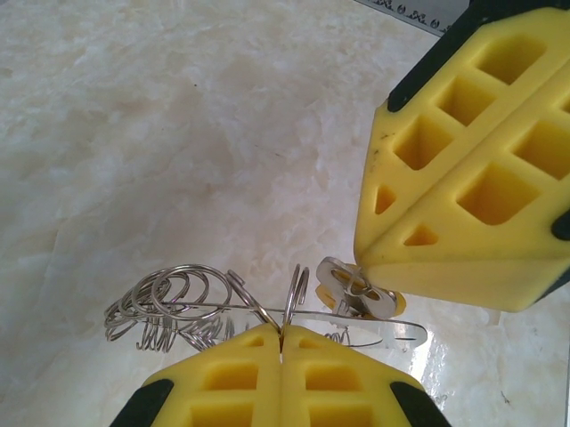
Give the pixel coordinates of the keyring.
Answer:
[178,294]

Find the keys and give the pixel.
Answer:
[358, 290]

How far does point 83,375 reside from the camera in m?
0.255

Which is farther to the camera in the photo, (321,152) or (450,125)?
(321,152)

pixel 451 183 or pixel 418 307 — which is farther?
pixel 418 307

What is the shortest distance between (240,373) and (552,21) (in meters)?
0.094

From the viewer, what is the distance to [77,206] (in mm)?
313

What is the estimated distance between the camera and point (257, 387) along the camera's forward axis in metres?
0.063

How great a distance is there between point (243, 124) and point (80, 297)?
0.750ft

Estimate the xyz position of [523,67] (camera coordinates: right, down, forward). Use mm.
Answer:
(52, -32, 73)

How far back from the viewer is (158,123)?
366 millimetres

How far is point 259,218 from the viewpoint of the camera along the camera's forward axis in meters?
0.331

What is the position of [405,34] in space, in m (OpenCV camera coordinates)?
(0.179, -0.258, 0.491)

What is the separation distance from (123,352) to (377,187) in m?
0.258

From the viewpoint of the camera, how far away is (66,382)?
251mm

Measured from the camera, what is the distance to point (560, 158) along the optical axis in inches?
2.53

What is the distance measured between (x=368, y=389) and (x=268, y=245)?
0.259 meters

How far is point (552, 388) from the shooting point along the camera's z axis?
0.963 ft

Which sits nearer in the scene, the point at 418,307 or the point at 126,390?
the point at 126,390
